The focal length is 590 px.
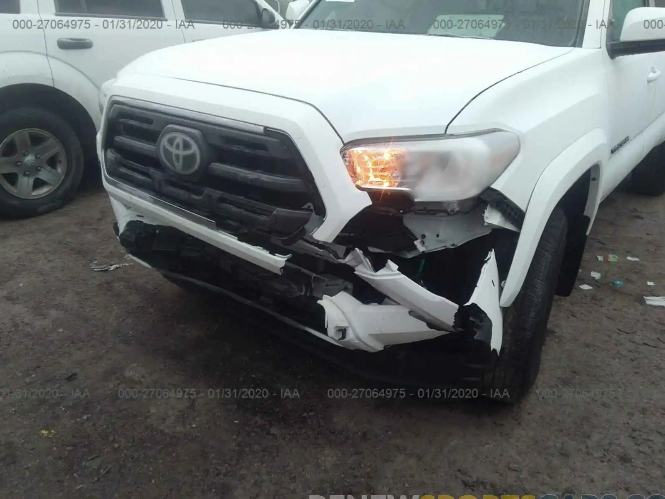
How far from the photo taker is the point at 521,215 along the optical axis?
188 cm

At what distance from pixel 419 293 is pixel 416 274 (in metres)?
0.12

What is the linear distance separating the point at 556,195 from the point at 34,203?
353 centimetres

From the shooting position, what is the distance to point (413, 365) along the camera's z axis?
7.01 feet

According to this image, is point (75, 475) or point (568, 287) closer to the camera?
point (75, 475)

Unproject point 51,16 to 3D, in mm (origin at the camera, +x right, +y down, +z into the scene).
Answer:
(-1953, -1622, 4020)

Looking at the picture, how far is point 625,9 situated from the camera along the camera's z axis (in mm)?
3140

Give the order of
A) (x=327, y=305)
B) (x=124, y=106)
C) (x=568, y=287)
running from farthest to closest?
(x=568, y=287)
(x=124, y=106)
(x=327, y=305)

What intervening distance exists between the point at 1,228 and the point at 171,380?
2234 millimetres

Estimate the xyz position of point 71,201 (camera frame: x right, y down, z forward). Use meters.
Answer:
(-2.00, -0.37, 4.44)

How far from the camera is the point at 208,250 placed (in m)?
2.21

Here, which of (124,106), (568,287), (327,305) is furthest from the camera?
(568,287)

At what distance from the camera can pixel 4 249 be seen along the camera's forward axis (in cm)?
364

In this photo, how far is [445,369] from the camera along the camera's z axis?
2111mm

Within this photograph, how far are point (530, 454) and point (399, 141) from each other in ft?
4.17

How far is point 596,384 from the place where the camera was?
258cm

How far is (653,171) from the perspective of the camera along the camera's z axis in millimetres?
4966

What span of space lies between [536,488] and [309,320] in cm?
97

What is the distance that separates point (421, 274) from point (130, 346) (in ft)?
5.02

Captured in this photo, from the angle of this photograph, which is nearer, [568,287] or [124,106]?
[124,106]

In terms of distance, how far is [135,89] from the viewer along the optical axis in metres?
2.21

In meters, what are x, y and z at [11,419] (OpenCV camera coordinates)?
(-1.24, 0.66, 2.25)

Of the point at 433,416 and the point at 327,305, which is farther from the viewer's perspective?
the point at 433,416
